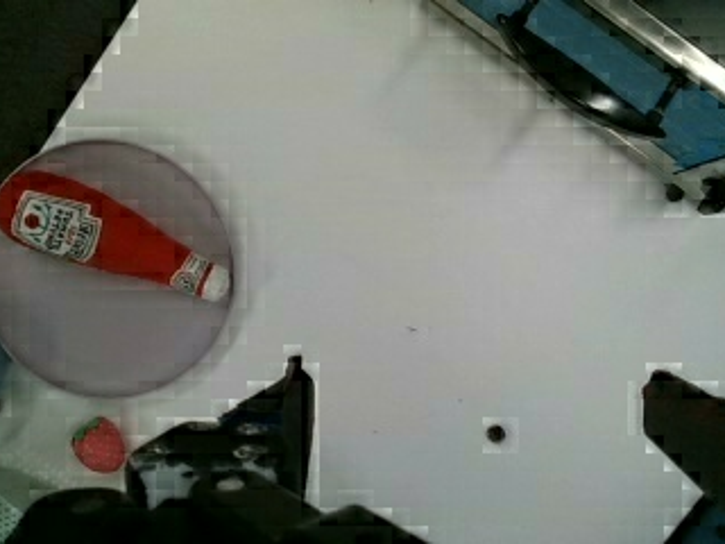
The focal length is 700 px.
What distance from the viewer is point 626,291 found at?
59.0cm

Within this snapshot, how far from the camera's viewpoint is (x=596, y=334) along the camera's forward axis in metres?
0.588

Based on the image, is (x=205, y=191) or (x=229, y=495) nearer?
(x=229, y=495)

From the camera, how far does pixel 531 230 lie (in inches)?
23.19

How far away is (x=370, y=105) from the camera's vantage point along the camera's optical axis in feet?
1.925

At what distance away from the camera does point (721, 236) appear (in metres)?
0.593

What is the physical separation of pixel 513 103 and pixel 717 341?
0.260 m

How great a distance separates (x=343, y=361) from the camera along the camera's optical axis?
578 millimetres

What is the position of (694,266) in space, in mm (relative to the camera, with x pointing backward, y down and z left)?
(-593, -5, -276)

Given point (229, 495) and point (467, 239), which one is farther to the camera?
point (467, 239)

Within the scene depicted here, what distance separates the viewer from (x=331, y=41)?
1.923 ft

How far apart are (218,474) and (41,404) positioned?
55.5 centimetres

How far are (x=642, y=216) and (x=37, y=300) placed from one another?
0.512 m

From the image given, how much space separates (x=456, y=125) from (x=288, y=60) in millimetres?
152

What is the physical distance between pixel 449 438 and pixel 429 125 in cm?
26.1

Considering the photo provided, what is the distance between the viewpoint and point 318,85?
58.5 centimetres

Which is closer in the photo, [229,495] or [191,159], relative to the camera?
[229,495]

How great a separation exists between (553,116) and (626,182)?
0.082 m

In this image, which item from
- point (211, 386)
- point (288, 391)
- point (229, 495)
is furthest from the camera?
point (211, 386)

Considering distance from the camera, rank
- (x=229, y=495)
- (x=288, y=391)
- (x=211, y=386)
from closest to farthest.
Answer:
1. (x=229, y=495)
2. (x=288, y=391)
3. (x=211, y=386)

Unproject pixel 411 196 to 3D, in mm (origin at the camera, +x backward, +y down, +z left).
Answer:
(-586, -64, -41)

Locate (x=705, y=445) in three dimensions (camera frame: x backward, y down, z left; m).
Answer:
(-0.149, 0.036, -0.071)

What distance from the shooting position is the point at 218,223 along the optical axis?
0.580 m
